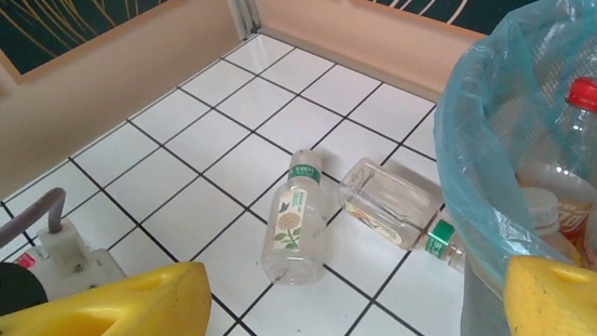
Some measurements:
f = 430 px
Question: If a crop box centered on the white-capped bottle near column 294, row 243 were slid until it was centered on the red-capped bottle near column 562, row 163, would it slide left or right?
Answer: Right.

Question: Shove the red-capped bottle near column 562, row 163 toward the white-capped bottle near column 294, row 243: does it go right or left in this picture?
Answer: Left.

